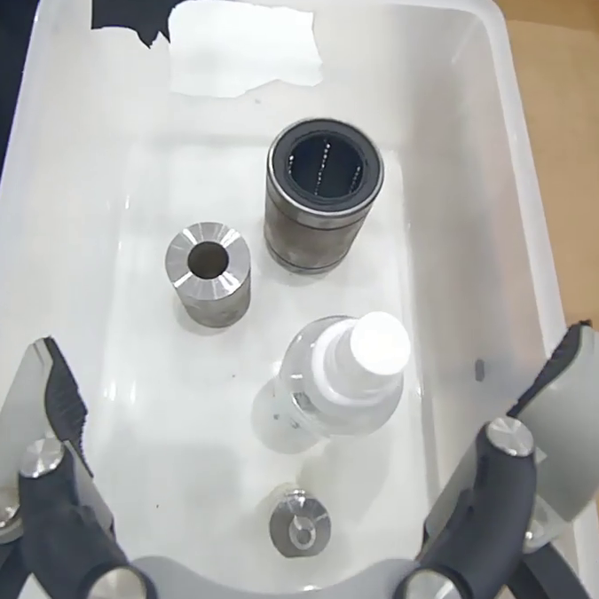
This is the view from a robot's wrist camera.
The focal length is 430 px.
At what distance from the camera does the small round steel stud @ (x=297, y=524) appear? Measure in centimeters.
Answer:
16.0
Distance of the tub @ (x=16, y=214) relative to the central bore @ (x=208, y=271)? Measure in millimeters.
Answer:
78
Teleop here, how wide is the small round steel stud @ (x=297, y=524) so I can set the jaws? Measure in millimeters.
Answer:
24
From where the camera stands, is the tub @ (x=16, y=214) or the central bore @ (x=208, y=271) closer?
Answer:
tub
